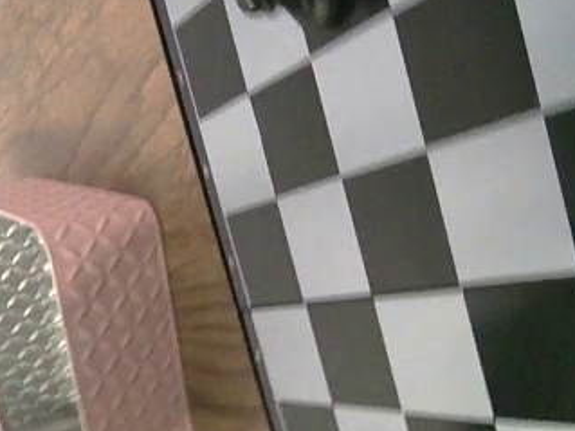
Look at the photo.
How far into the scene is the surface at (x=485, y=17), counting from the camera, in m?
Maybe 0.140 metres.

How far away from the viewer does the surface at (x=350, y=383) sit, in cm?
Estimated at 20.1 centimetres.

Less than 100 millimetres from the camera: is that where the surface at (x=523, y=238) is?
No.

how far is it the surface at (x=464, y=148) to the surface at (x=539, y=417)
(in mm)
Best guess: 61 millimetres.

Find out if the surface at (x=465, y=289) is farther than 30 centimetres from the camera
No.

